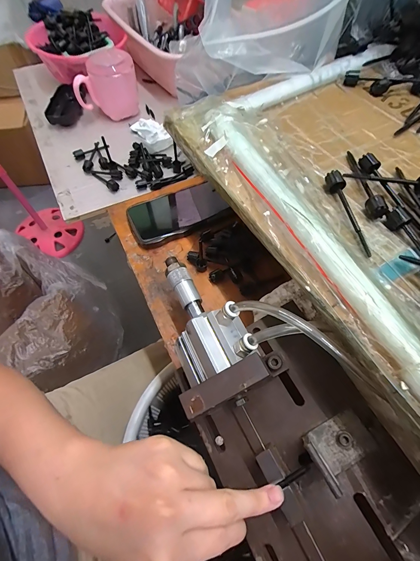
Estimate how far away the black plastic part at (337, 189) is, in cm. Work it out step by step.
Opposite edges: (328, 172), (371, 256)
True span ≈ 8.1 cm
Span in pixels = √((371 − 328)² + (256 − 172)²) = 94 px
Focal length ≈ 280 px
Distance from the camera = focal length × true span / span in pixels = 280 × 8.1 / 94 = 24.1 cm
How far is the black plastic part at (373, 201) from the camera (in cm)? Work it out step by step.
Opposite edges: (348, 151), (379, 218)
True span ≈ 6.9 cm
Span in pixels = √((379 − 348)² + (218 − 151)²) = 74 px
Distance from the camera = focal length × true span / span in pixels = 280 × 6.9 / 74 = 26.1 cm
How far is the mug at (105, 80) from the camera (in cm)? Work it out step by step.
Opposite edges: (115, 47), (115, 121)
True span ≈ 13.7 cm
Span in pixels = 121 − 47 = 74 px
Distance from the camera = focal length × true span / span in pixels = 280 × 13.7 / 74 = 51.8 cm
